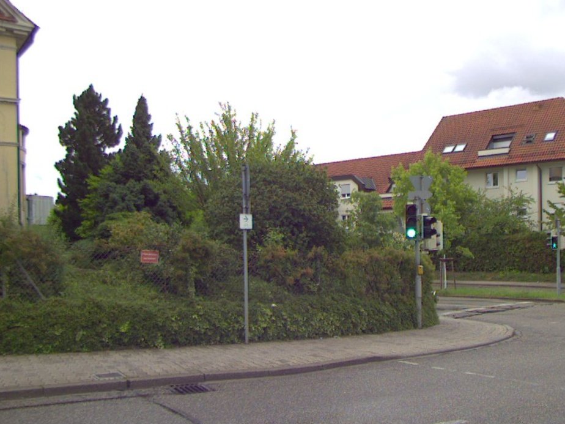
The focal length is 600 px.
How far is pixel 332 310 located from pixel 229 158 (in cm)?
591

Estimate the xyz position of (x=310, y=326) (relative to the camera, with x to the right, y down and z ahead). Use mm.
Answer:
(553, 2166, 11718)

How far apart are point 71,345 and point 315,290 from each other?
16.3 ft

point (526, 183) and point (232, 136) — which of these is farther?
point (526, 183)

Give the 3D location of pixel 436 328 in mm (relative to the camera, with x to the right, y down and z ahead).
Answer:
(3418, 2495, 13188)

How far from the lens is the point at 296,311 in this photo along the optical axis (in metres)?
11.6

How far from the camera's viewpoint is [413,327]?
1346cm

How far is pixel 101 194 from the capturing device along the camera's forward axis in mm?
20211

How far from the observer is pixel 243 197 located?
12861 mm

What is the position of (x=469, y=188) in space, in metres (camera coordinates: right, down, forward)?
(13.99, -1.64, 45.11)

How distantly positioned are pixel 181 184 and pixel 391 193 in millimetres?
32297

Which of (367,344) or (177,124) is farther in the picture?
(177,124)

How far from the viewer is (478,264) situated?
4361 cm

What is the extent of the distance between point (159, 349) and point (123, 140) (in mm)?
12383

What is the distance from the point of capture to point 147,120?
67.7 feet

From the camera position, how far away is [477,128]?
5364 cm

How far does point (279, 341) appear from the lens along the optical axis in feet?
34.8

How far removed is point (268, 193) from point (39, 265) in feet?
17.8

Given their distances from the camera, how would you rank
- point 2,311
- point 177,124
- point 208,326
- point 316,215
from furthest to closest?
point 177,124 → point 316,215 → point 208,326 → point 2,311

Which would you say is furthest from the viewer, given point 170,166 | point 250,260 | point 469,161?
point 469,161

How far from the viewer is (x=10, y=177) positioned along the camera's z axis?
70.3 feet

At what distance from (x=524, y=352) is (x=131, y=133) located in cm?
1442

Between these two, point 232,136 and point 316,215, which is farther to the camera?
point 232,136
